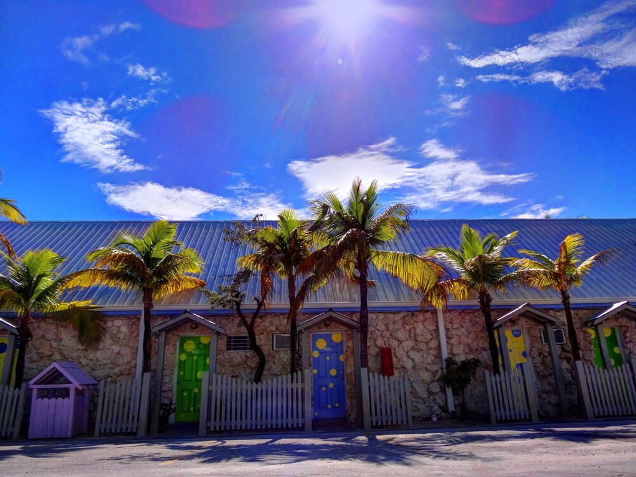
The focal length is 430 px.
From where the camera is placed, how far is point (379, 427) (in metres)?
10.7

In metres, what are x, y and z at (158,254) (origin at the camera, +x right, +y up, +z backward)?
(-4.15, -0.41, -11.23)

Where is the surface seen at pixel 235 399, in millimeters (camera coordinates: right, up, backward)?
(-1999, -3913, -10477)

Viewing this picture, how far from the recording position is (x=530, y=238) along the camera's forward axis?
17234 mm

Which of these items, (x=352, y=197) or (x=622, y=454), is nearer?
(x=622, y=454)

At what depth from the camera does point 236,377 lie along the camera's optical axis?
11898mm

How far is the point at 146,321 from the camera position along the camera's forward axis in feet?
35.7

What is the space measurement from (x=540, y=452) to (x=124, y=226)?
626 inches

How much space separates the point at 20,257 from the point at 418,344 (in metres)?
12.6

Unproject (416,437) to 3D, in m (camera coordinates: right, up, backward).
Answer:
(2.01, -4.08, -8.84)

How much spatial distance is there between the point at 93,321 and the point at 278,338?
16.6ft

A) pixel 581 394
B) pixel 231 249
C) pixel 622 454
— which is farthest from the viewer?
pixel 231 249

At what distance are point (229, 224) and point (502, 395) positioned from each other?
1167 cm

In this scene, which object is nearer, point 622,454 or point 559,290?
point 622,454

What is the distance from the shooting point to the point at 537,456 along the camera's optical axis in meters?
6.50

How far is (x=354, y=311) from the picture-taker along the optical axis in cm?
1255

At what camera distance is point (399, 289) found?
13.4m

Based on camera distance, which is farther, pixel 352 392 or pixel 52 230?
pixel 52 230

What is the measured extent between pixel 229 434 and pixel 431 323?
6.40 metres

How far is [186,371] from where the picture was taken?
12.0 metres

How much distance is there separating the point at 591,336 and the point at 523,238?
5.05 metres

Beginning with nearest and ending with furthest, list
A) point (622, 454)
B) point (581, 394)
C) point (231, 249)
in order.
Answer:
point (622, 454), point (581, 394), point (231, 249)

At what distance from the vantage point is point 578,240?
40.9 ft
